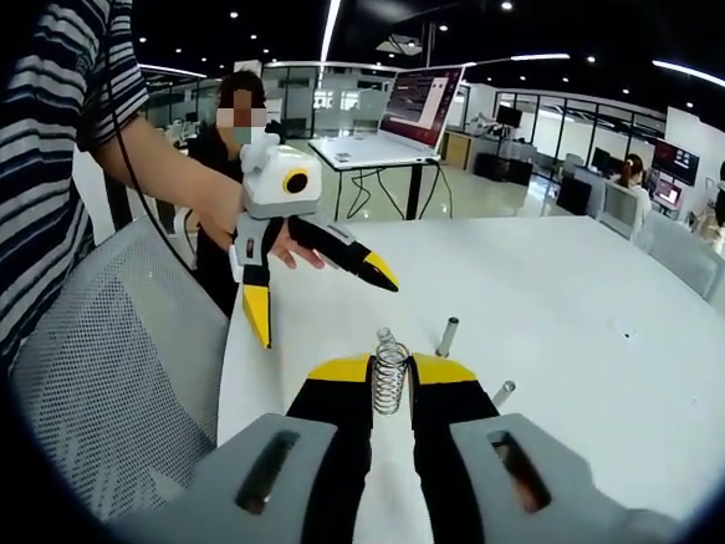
Measure the surface at (x=189, y=111) to the spring at pixel (x=389, y=381), straight line. Roughly is fine. Answer: around 607 cm
Which has the larger distance to the camera, the spring at pixel (x=389, y=381) or the surface at (x=189, y=111)? Answer: the surface at (x=189, y=111)
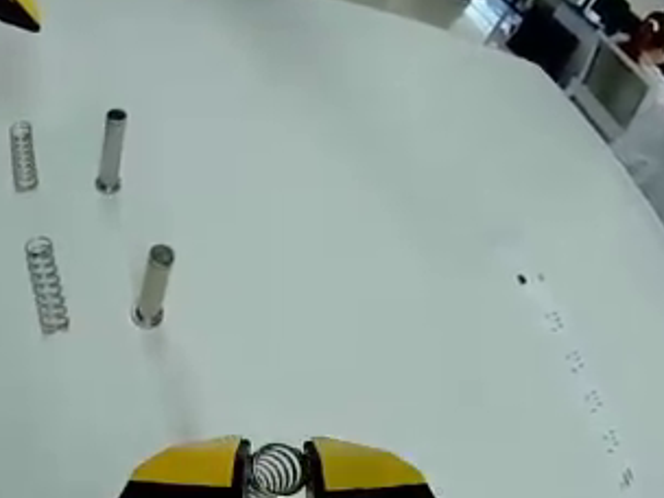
Measure the spring at pixel (x=274, y=466) to the surface at (x=245, y=350), straight line. Roughly is fine. Answer: around 14 cm
Which has the larger distance to the camera, the surface at (x=649, y=263) or the spring at pixel (x=274, y=466)? Answer: the surface at (x=649, y=263)
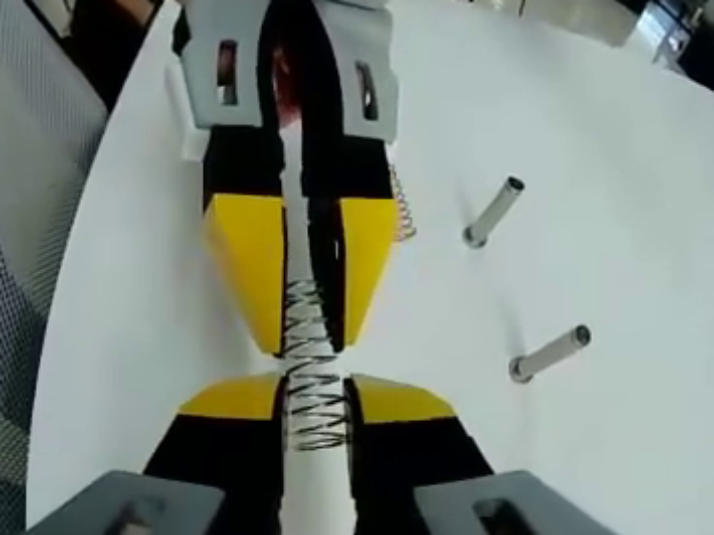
Measure the surface at (x=588, y=234) to the surface at (x=292, y=459), straight line. Roughly is fine. Answer: around 29 cm
Which has the larger distance to the camera, the surface at (x=87, y=308) or the surface at (x=105, y=212)? Answer: the surface at (x=105, y=212)
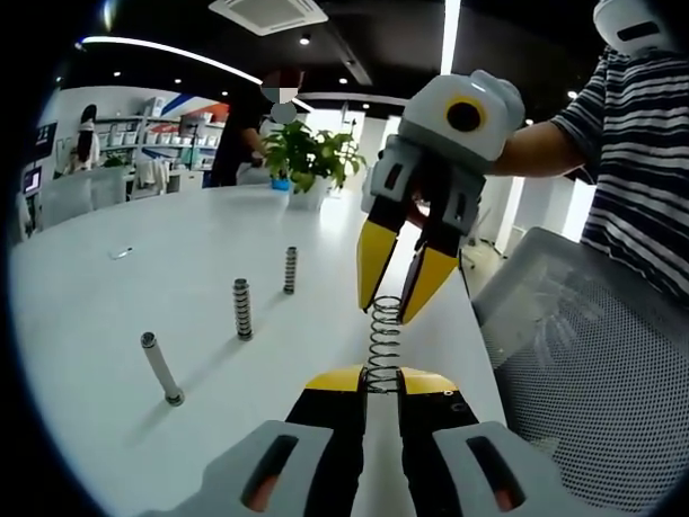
Measure the surface at (x=406, y=194) to the surface at (x=184, y=178), straight line. Roughly is fine. Answer: around 319 cm
Which has the larger distance to the camera, the surface at (x=249, y=394) or the surface at (x=262, y=186)? Answer: the surface at (x=262, y=186)
